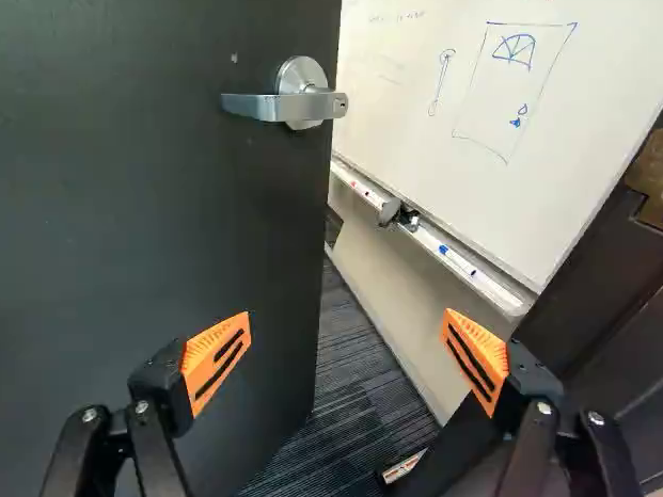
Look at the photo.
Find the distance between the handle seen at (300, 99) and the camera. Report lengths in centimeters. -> 28.0 cm
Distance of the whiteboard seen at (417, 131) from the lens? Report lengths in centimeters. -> 73.9 cm
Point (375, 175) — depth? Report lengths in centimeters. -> 97.8 cm
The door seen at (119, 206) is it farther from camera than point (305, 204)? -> no
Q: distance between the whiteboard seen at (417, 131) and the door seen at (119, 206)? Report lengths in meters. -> 0.728 m
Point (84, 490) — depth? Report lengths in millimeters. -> 75 mm
